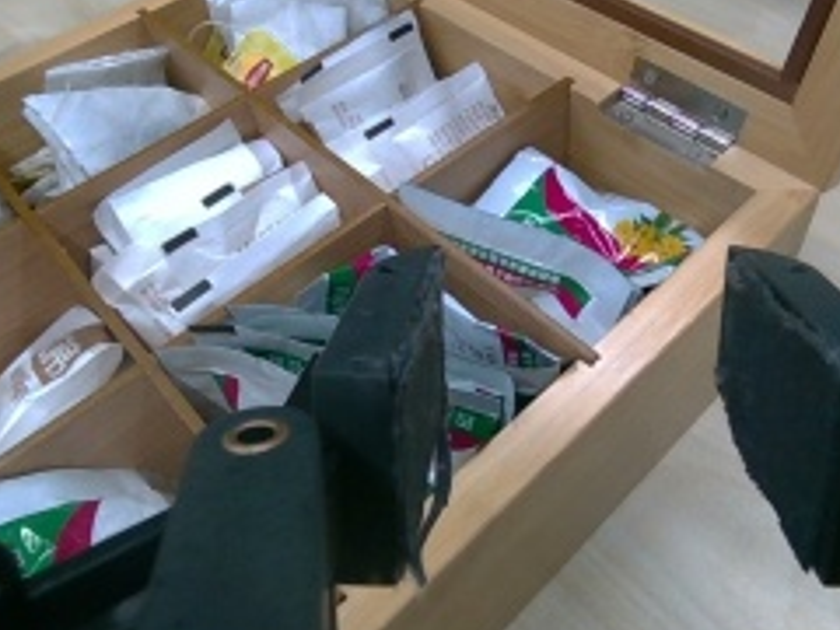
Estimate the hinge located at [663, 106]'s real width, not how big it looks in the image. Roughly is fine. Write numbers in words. Two centimetres.
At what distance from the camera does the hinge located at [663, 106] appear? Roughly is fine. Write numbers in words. Twenty-two centimetres.
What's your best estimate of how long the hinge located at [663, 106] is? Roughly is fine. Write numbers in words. Four centimetres.
